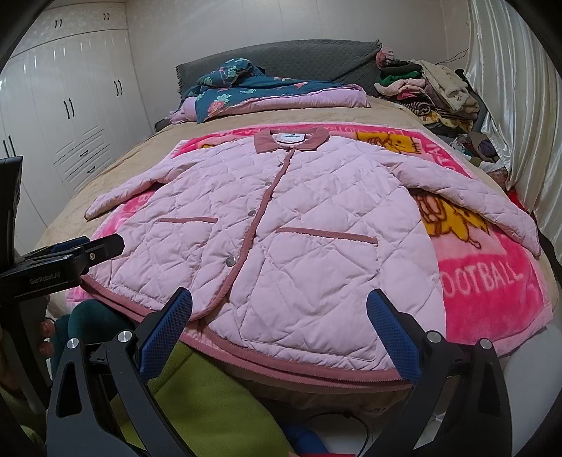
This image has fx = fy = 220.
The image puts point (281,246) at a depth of 29.4 centimetres.
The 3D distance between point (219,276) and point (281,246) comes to 9.4 centimetres.
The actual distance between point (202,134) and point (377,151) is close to 97.2 centimetres.
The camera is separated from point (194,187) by 47.5 centimetres.
